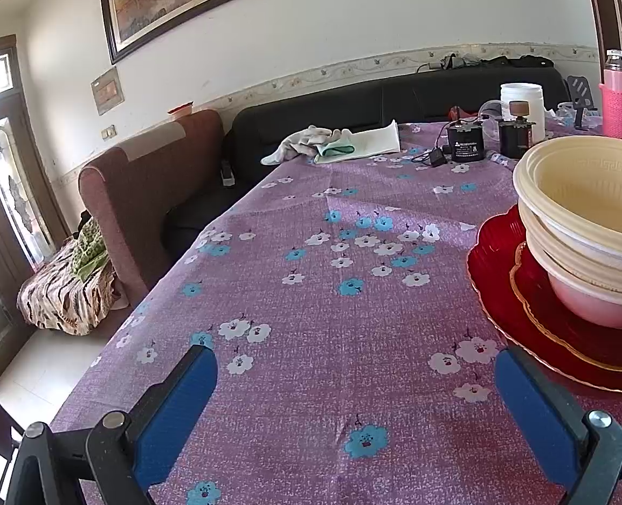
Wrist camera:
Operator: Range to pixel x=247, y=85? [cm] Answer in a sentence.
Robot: The camera is separated from pixel x=247, y=85 by 179.2 cm.
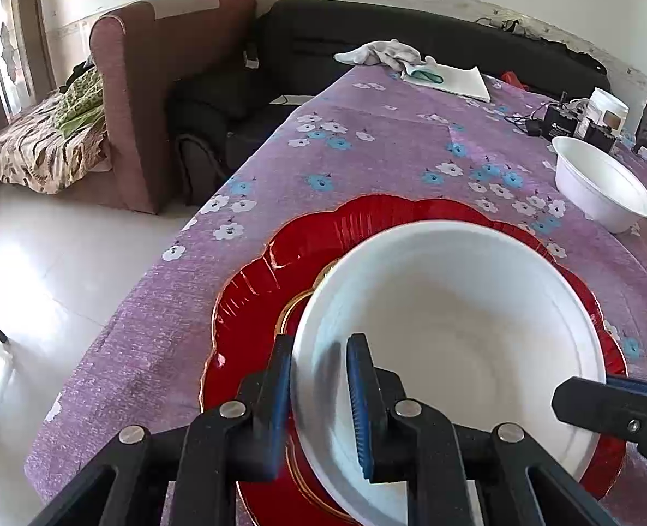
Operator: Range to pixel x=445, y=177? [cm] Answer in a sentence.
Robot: The camera is separated from pixel x=445, y=177 by 31.0 cm.
